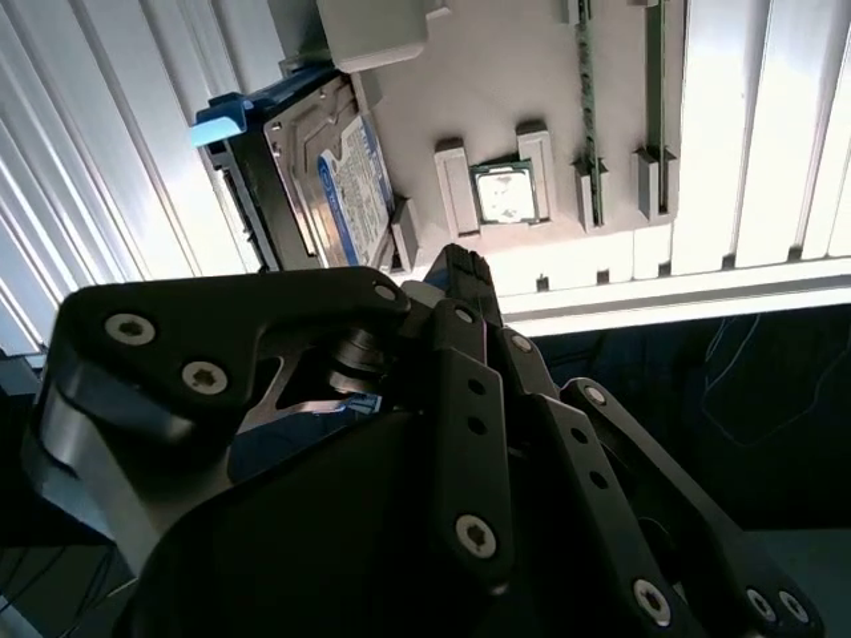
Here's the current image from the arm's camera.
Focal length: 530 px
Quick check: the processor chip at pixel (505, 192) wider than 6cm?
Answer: nope
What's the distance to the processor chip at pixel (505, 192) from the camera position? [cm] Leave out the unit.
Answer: 31.0
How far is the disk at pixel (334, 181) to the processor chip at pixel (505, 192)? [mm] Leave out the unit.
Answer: 128
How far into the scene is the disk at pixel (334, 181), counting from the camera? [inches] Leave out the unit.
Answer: 8.5
